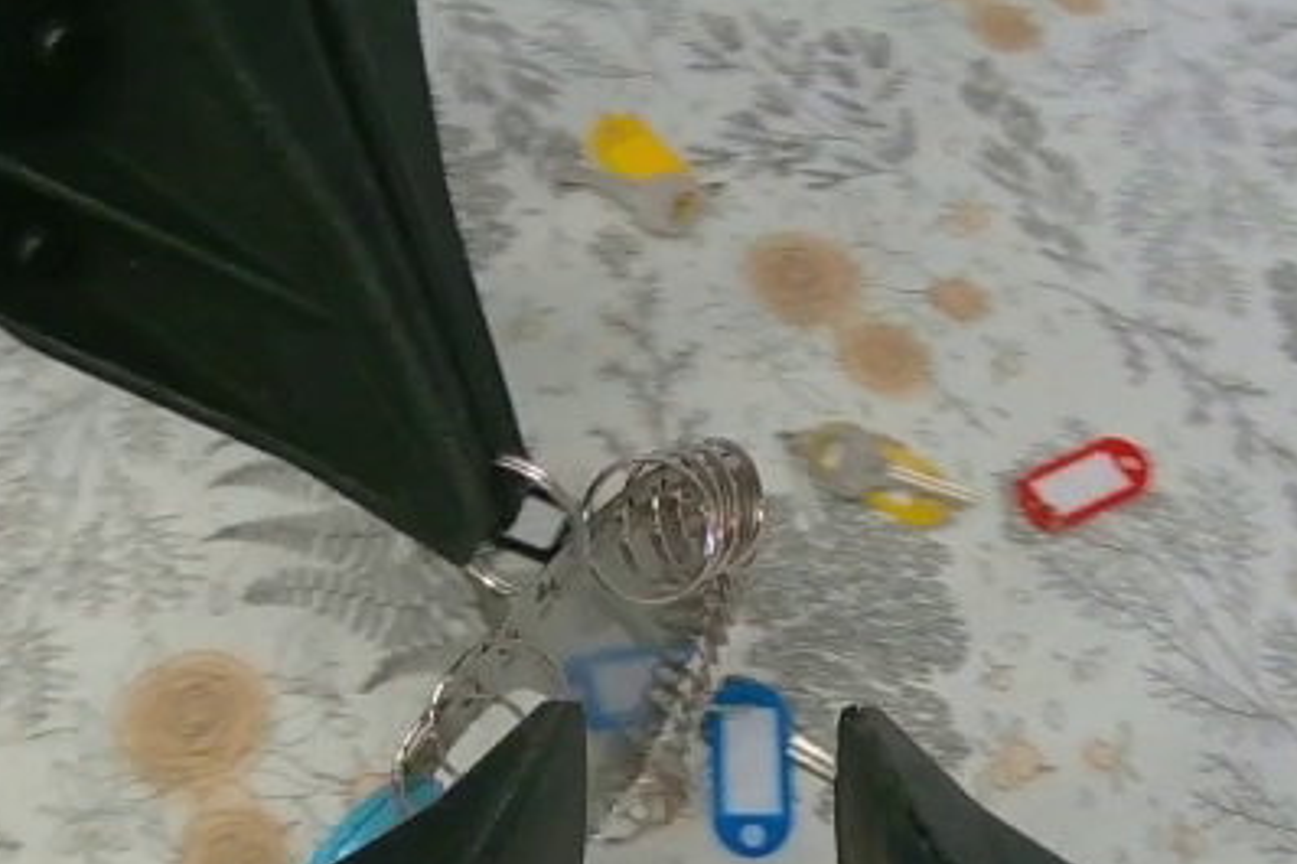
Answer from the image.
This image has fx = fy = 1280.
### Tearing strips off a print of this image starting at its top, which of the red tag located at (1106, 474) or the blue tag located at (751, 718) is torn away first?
the red tag

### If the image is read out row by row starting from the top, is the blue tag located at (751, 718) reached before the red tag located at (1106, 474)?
no

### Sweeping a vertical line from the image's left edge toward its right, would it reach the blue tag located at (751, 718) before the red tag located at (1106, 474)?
yes

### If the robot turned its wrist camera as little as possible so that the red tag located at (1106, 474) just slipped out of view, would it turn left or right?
left

